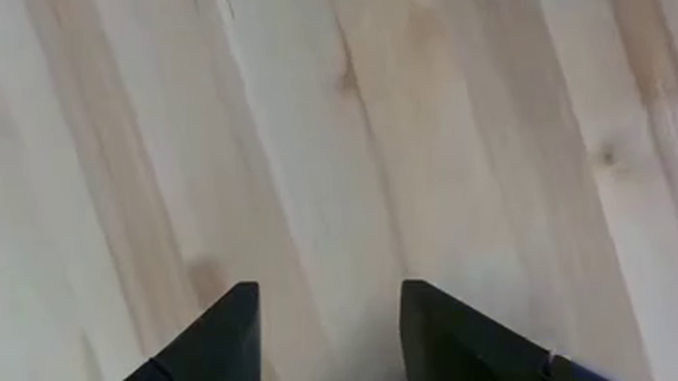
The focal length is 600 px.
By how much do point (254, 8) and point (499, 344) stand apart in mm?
189

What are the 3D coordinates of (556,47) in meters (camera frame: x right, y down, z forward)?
(0.091, -0.060, 0.263)

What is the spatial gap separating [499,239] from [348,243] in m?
0.064

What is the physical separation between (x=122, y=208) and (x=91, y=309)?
4.1 centimetres

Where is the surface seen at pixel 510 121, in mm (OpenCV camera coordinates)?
(70, -28, 257)

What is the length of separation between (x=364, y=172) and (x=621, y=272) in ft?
0.394

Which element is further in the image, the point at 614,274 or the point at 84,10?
the point at 614,274

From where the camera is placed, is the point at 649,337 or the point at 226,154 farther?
the point at 649,337

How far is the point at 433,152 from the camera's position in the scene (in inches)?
9.84

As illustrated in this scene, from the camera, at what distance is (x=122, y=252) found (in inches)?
8.80

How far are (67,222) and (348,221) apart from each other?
109 mm

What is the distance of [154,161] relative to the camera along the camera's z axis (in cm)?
22.7

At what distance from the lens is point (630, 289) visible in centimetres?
26.7

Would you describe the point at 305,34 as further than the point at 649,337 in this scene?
No

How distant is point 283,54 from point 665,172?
0.564ft

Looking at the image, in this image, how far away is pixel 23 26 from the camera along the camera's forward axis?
21.8 centimetres

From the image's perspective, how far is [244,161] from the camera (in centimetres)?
23.4

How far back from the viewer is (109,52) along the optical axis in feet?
0.736

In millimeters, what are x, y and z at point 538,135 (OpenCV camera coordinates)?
(82, -22, 260)

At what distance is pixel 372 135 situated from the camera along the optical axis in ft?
0.804

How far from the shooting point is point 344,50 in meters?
0.243
